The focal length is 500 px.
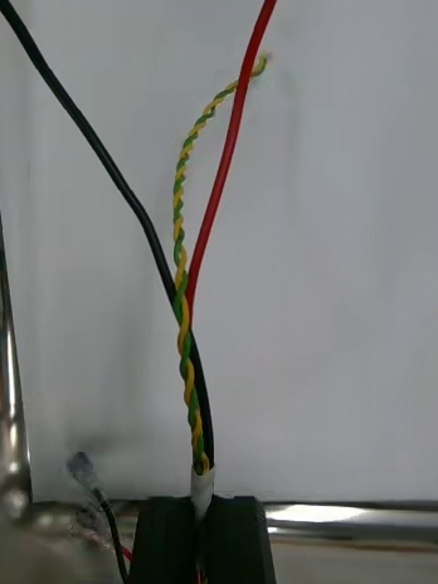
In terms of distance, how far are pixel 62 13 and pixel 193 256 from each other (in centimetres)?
8.2

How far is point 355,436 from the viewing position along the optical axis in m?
0.181

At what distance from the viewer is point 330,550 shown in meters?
0.183

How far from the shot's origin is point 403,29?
14.3 cm

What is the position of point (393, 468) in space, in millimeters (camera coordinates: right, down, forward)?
(63, 64, 184)

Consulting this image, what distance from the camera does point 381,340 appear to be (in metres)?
0.170

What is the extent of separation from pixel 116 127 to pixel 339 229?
0.253 feet

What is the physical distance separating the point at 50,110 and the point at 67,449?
11.9 centimetres

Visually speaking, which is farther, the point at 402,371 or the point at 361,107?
the point at 402,371

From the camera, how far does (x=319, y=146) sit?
0.152 metres

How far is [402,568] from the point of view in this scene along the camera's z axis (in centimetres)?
17.9

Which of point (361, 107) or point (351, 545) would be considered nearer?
point (361, 107)

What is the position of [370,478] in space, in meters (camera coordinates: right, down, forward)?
(0.055, 0.068, 0.186)

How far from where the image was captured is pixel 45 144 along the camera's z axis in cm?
15.2

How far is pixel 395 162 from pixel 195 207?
0.064 metres

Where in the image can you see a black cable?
[74, 118]

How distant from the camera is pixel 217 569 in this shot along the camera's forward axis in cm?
8.9

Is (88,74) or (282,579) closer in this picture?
(88,74)
